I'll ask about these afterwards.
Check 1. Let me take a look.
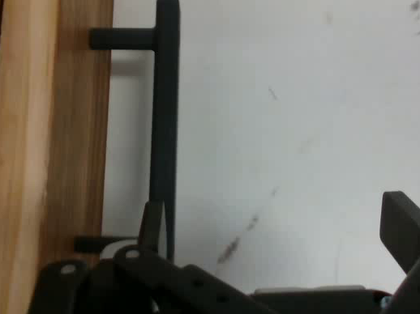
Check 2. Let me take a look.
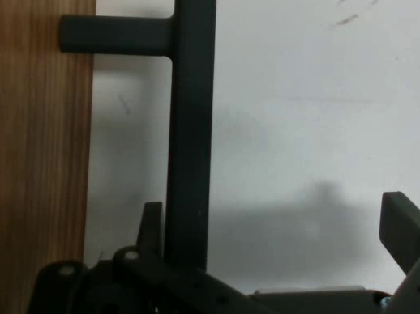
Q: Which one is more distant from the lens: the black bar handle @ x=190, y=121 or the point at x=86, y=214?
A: point at x=86, y=214
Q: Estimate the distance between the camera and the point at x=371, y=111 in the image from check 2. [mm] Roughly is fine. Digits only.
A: 231
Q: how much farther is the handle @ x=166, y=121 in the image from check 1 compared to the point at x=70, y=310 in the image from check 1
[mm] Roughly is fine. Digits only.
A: 168
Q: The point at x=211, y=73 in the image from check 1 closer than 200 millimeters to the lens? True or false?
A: False
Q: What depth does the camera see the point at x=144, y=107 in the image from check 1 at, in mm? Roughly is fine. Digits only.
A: 346
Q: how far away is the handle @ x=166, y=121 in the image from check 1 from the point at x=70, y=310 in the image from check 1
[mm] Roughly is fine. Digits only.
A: 177
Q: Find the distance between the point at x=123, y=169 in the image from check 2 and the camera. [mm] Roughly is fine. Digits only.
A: 231
